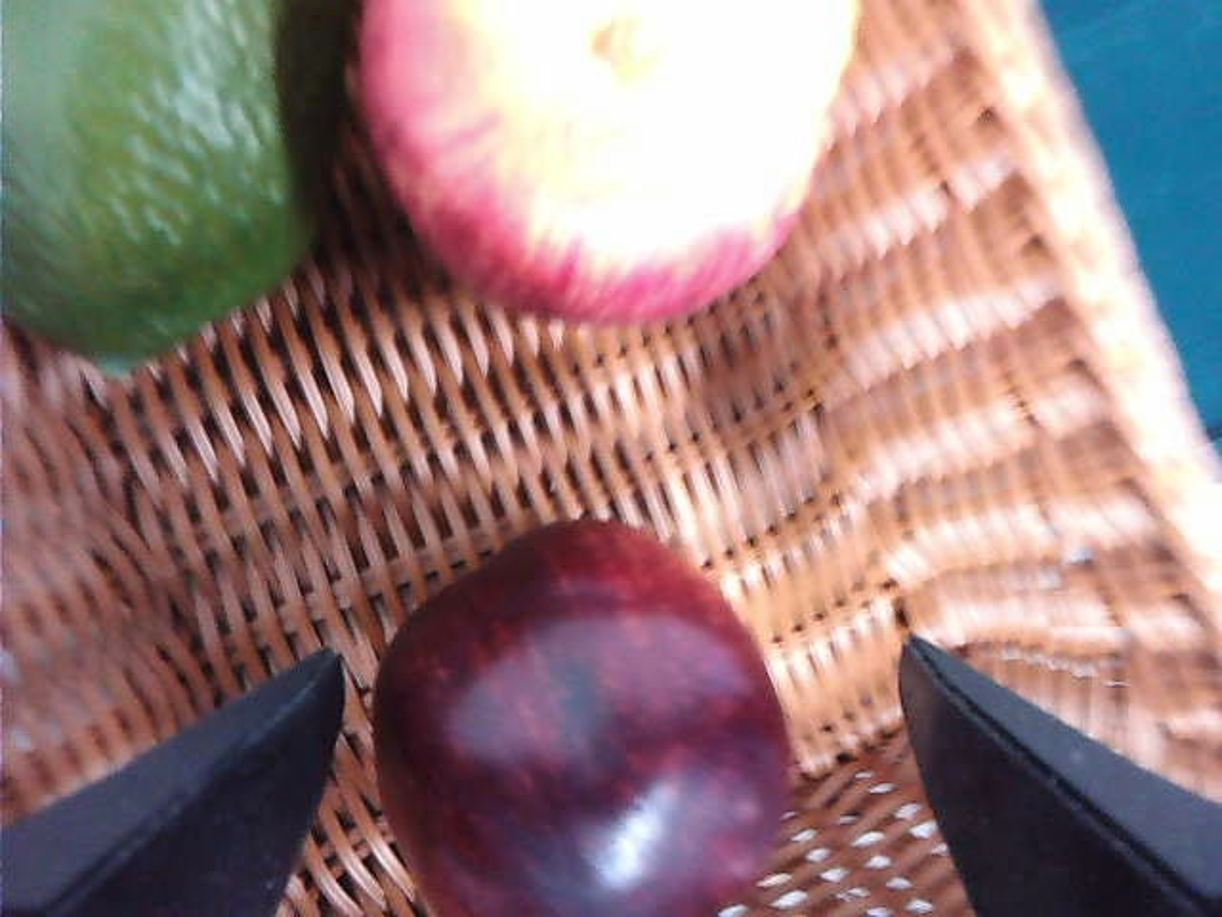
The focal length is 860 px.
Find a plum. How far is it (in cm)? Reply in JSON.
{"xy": [585, 725], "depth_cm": 10.9}
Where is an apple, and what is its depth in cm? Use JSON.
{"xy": [604, 146], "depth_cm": 10.9}
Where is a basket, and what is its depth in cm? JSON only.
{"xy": [955, 480], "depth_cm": 16.2}
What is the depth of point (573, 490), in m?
0.174
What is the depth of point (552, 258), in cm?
11.3
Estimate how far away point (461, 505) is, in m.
0.168
